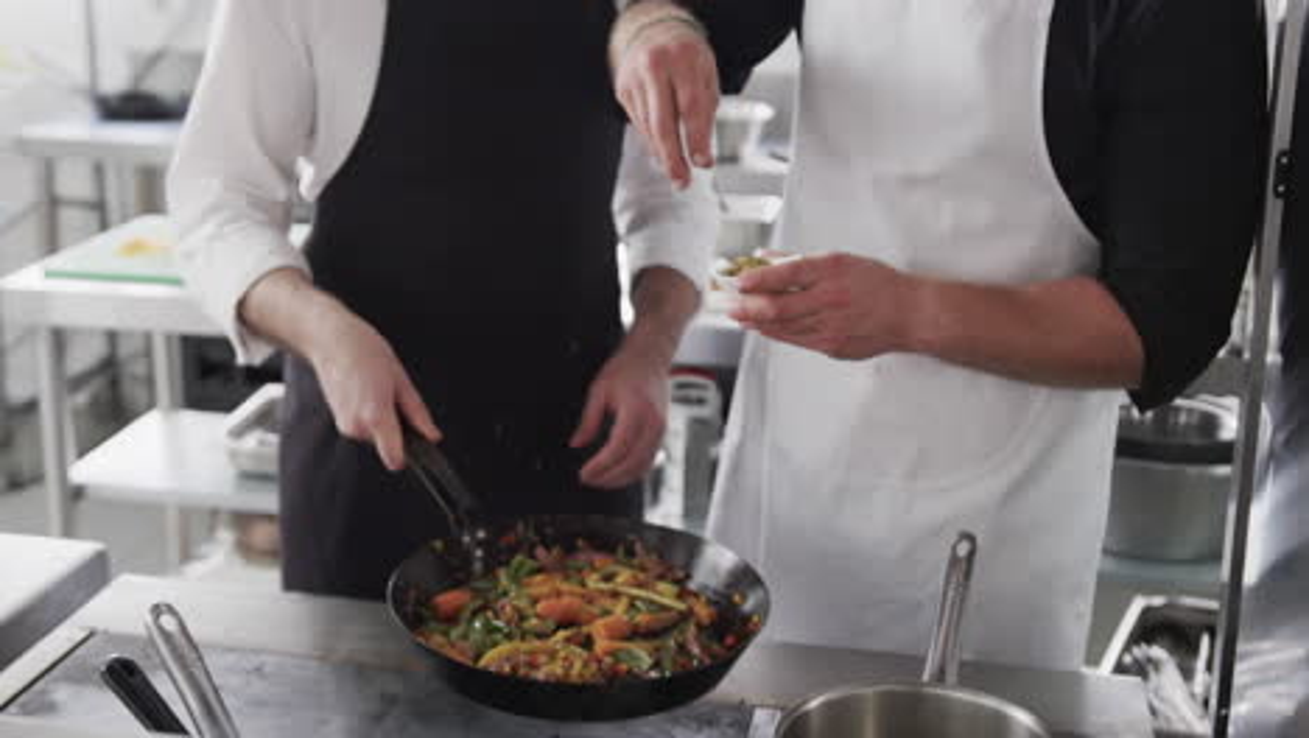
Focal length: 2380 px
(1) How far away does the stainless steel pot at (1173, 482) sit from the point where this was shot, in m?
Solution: 2.729 m.
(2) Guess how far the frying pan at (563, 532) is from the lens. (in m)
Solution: 1.998 m.
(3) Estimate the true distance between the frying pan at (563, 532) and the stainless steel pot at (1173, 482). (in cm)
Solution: 99.2 cm.
